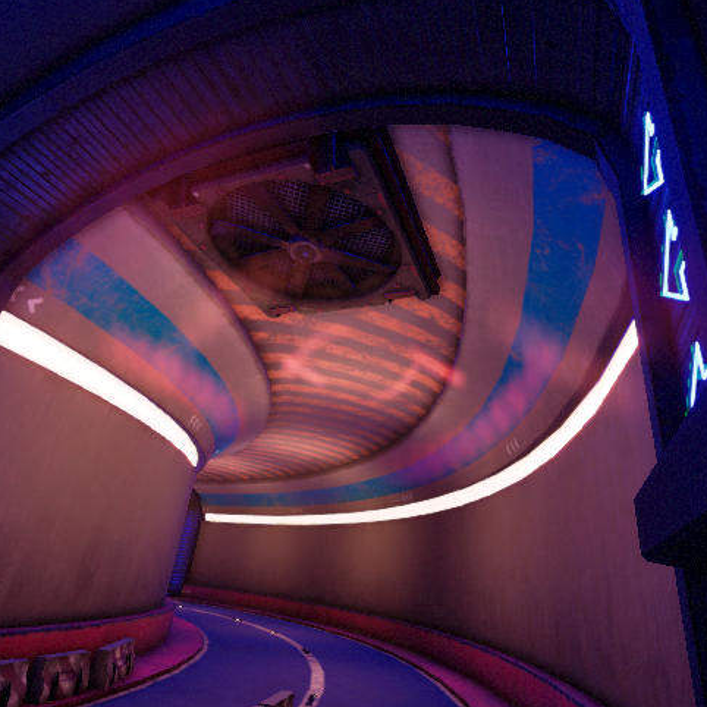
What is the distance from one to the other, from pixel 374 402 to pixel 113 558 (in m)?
13.6

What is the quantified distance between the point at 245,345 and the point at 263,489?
31337 mm

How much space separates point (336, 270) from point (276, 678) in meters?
14.1

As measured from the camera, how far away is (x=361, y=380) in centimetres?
2240

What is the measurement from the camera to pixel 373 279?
13906 millimetres

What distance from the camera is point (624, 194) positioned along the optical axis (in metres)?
5.78

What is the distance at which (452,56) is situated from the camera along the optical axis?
7321mm

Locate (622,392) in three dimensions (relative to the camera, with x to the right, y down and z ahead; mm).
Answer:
(5418, 791, 9328)

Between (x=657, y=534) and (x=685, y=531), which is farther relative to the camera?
(x=657, y=534)

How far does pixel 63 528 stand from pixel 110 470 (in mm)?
2274

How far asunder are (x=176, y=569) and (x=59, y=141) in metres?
49.2

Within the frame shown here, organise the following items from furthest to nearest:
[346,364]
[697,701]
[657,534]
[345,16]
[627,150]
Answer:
[346,364] → [345,16] → [627,150] → [697,701] → [657,534]

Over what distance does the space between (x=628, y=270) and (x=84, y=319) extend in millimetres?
13372

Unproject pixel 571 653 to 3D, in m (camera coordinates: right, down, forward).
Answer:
(5.99, 8.25, 12.52)

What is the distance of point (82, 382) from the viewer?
14498 mm

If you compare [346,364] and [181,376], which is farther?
[346,364]

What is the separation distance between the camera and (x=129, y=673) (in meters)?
13.9

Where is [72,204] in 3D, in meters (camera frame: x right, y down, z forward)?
(-6.49, -3.43, 11.10)

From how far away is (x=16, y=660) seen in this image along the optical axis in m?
10.1

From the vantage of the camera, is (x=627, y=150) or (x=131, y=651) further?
(x=131, y=651)

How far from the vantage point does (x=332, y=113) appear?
8.92m

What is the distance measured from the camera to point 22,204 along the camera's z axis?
10683mm

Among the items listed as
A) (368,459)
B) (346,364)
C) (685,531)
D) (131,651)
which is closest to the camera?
(685,531)
